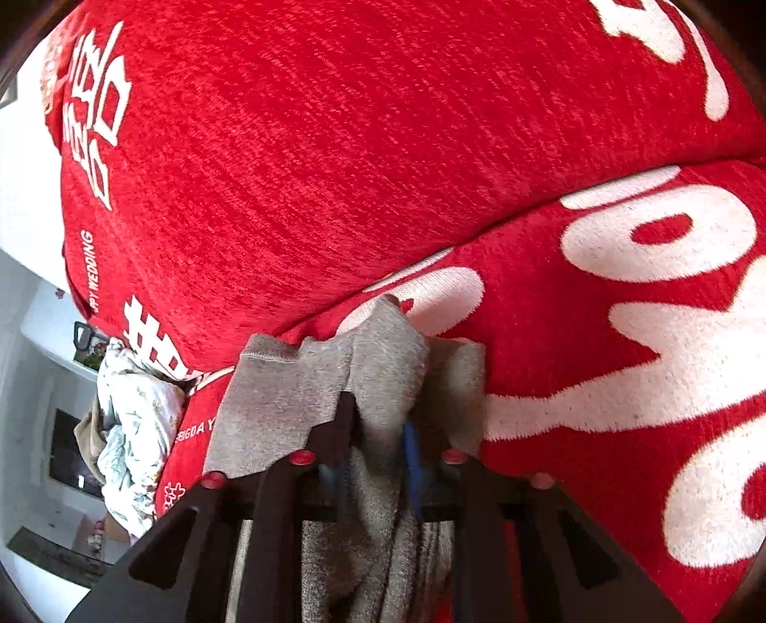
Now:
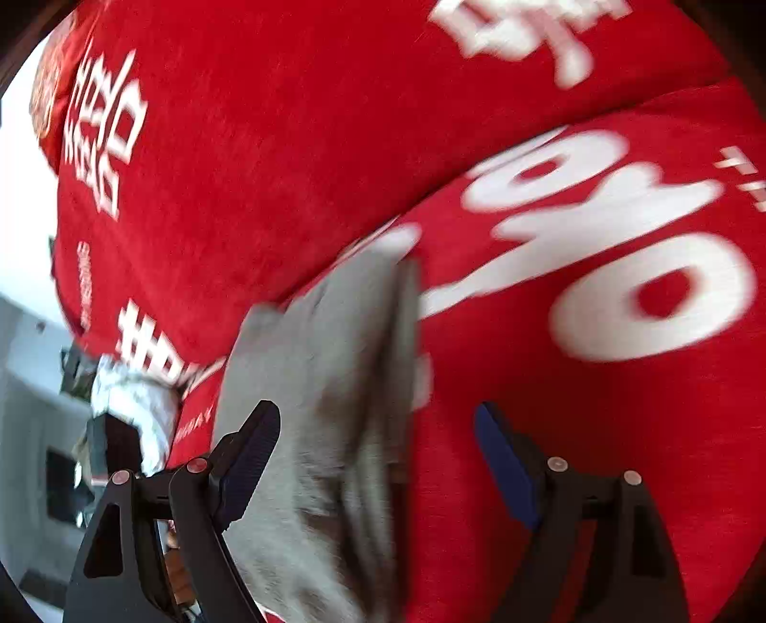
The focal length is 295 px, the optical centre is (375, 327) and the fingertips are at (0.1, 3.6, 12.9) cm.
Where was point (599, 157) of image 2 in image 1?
[735, 235]
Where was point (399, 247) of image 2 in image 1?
[453, 304]
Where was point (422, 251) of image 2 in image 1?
[485, 328]
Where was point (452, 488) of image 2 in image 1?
out of view
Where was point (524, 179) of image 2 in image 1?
[639, 243]
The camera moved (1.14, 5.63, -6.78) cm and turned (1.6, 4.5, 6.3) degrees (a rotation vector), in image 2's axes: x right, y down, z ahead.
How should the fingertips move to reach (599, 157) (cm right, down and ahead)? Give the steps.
In image 1: (735, 235)
Lens distortion: too large to triangulate
Depth ≈ 14.1 cm
Right of the camera ≈ 16.3 cm
Down from the camera ≈ -12.4 cm
Offset = (right, down, depth) - fingertips = (16.3, -12.4, 14.1) - (0.1, 3.6, 12.9) = (16.2, -16.0, 1.2) cm
Between the fingers? no
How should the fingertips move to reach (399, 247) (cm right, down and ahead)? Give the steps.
In image 1: (453, 304)
Lens distortion: small
With the camera's turn undone = (453, 304) rotated by (-1.6, -4.5, -6.3) degrees = (426, 306)
Shift in y = 306 - 247 = 59 px
Pixels from centre = 306 - 327 = -21 px
Depth = (focal length * move down - pixels from centre * move ahead) / shift = (295 * 5.63 - (-21) * (-6.78)) / 59 = (1660.85 - 142.38) / 59 = 1518.47 / 59 = 25.7 cm
Right of the camera ≈ 2.2 cm
Down from the camera ≈ -7.2 cm
Offset = (right, down, depth) - fingertips = (2.2, -7.2, 25.7) - (0.1, 3.6, 12.9) = (2.1, -10.8, 12.8) cm
Between the fingers? no
